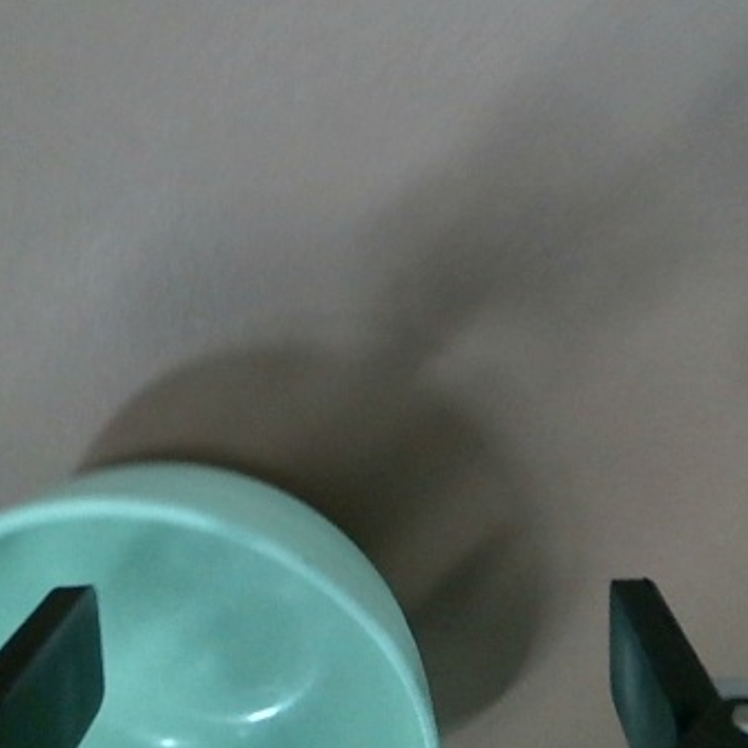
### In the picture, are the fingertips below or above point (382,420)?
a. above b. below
b.

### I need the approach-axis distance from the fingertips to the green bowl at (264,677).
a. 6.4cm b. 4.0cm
a.

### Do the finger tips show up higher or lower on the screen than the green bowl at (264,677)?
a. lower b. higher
b.

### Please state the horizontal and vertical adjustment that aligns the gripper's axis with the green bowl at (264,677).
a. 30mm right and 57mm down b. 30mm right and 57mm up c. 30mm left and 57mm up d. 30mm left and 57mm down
d.

